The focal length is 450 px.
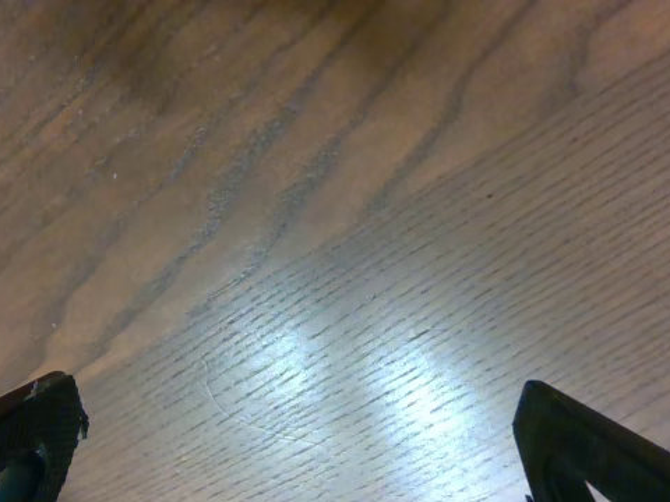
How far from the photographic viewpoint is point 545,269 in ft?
0.570

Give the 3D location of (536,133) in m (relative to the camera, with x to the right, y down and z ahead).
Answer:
(0.067, -0.039, 0.157)

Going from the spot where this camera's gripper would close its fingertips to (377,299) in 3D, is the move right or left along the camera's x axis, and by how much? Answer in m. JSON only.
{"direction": "right", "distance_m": 0.025}

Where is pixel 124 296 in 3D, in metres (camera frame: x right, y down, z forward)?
(-0.082, 0.018, 0.170)

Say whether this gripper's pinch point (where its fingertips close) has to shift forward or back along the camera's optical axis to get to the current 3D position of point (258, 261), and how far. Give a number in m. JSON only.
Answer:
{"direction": "forward", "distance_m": 0.073}

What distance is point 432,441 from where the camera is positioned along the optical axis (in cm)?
19.9

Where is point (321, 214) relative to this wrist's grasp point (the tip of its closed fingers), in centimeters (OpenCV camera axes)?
(0.4, -4.8, 6.8)

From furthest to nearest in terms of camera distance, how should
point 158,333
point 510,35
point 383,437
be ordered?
point 383,437 → point 158,333 → point 510,35

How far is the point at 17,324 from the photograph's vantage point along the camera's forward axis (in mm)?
172

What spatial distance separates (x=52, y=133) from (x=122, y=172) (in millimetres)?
27

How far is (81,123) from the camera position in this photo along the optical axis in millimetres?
148

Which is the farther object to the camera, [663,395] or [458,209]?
[663,395]

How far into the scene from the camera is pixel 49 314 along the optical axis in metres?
0.171

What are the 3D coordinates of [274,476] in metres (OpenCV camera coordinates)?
(-0.028, 0.102, 0.203)

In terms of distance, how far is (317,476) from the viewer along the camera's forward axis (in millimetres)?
204

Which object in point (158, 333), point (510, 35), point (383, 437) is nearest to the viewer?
point (510, 35)

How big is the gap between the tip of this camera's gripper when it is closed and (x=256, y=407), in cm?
10.4

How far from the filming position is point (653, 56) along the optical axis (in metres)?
0.150

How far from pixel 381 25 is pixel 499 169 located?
6.2cm

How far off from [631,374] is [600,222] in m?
0.068

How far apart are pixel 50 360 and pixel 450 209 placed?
171 mm

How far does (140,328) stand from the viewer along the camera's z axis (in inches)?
6.90

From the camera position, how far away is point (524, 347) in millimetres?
185

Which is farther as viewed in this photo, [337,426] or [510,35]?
[337,426]

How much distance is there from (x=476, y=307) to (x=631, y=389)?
7.6 cm

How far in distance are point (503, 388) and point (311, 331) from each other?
82 mm

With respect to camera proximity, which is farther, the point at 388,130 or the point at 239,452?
the point at 239,452
